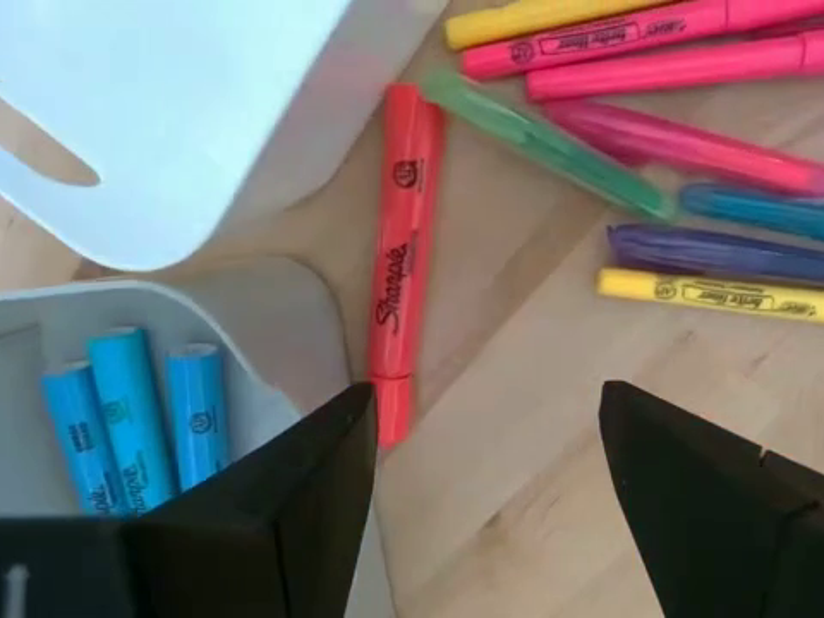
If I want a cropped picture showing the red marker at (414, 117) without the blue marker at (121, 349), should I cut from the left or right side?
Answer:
left
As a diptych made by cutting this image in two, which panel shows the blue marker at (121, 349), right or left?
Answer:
left
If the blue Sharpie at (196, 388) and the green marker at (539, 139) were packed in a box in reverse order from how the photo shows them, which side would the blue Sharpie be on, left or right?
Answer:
right
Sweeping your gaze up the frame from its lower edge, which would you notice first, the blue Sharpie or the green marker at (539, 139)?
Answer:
the blue Sharpie
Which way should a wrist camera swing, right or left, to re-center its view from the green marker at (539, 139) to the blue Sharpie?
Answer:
left
